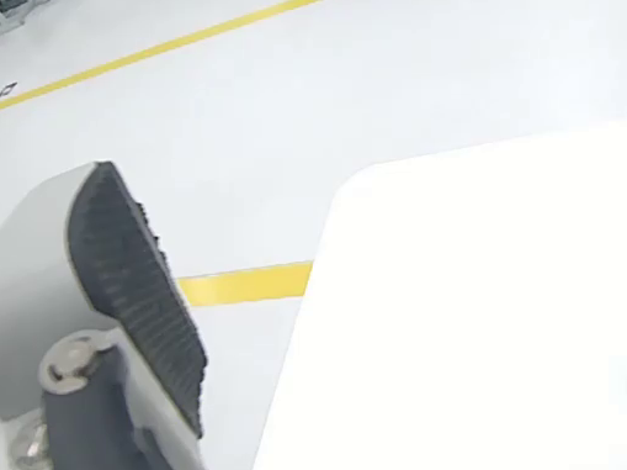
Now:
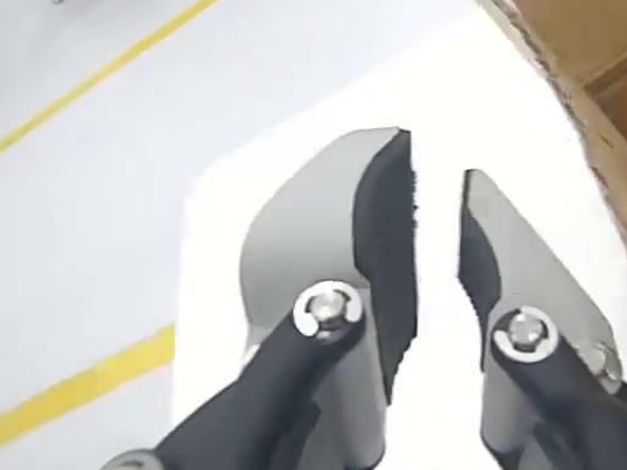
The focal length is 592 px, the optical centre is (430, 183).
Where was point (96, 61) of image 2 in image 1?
[257, 0]
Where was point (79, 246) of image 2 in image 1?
[194, 166]
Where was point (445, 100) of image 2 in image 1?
[612, 193]
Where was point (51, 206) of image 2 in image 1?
[180, 121]
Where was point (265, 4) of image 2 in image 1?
out of view
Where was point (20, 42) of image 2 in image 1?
out of view
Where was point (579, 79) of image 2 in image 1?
out of view
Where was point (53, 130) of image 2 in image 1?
[201, 51]
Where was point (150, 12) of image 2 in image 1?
out of view
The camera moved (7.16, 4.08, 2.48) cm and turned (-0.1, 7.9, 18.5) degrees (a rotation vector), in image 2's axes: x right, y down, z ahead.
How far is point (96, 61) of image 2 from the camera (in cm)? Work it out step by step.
Same point in image 1: (257, 0)
Lens distortion: too large to triangulate
Estimated depth ≈ 248.4 cm
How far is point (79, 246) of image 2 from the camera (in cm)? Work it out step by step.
Same point in image 1: (194, 166)
Lens distortion: too large to triangulate
Estimated depth ≈ 182.3 cm
